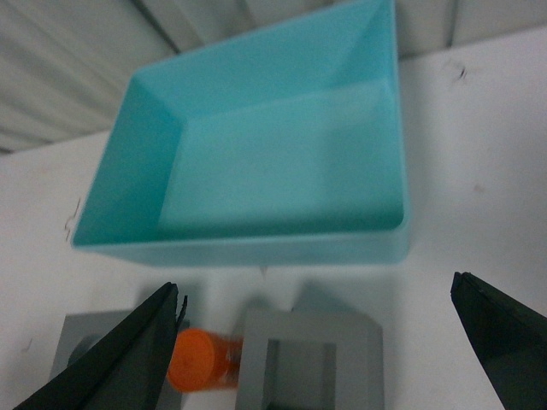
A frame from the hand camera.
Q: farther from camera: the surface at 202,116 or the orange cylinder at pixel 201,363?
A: the surface at 202,116
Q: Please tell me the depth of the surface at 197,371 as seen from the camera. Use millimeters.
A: 251 millimeters
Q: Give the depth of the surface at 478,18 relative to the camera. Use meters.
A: 0.340 meters
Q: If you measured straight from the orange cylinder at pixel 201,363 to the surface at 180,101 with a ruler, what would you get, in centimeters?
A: 34.3 centimeters
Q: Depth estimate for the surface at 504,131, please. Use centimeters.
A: 31.5 centimeters
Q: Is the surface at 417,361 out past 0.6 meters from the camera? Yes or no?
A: no
